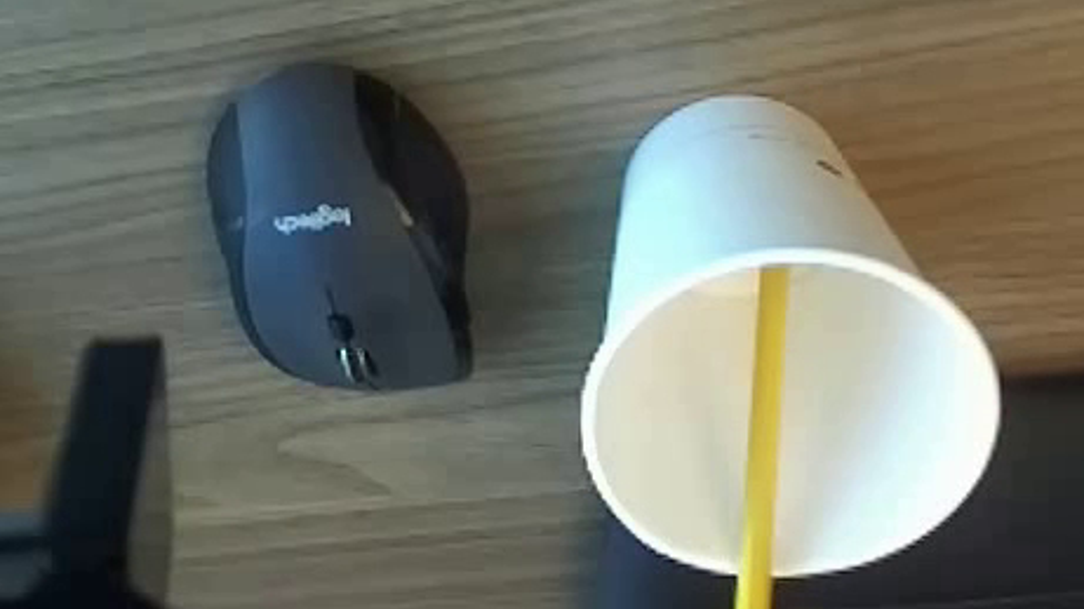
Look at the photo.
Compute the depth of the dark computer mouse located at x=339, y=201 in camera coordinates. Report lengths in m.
About 0.453 m from the camera.
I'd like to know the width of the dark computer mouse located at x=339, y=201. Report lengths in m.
It's about 0.069 m across.
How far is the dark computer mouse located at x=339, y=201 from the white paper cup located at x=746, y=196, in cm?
Looks like 10.7 cm.
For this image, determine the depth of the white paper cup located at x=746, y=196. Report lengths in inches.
About 15.9 in.
